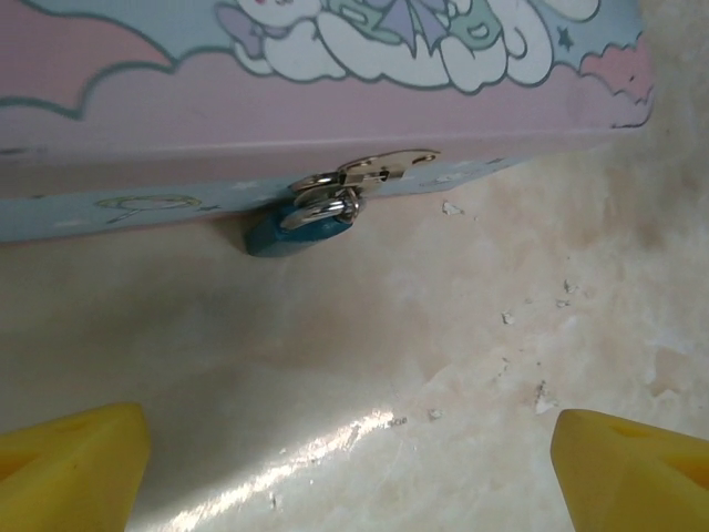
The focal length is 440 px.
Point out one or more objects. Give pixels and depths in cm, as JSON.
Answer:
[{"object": "silver hasp", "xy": [371, 173], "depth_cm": 9.0}, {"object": "padlock", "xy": [297, 231], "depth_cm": 11.3}]

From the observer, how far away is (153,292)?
12.1 cm

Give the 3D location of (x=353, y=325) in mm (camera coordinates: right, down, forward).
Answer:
(2, 19, 150)

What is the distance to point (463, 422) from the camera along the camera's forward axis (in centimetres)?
17.0

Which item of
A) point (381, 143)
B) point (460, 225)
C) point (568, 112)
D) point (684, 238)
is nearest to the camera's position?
point (381, 143)

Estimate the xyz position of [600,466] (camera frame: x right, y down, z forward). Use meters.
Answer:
(0.046, 0.036, 0.078)

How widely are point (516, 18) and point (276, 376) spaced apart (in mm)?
113

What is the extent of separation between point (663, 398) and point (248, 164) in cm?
27.4

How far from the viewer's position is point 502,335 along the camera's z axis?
18.5 centimetres

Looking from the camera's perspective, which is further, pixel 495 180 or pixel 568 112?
pixel 495 180

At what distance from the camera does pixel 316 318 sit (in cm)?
14.4

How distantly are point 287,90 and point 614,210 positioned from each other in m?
0.23

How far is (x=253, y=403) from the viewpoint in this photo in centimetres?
13.1

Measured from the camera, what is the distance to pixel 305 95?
65 millimetres

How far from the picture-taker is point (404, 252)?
164 mm

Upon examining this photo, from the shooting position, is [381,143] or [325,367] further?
[325,367]

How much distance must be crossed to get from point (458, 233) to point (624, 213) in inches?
5.03

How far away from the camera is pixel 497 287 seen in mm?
187
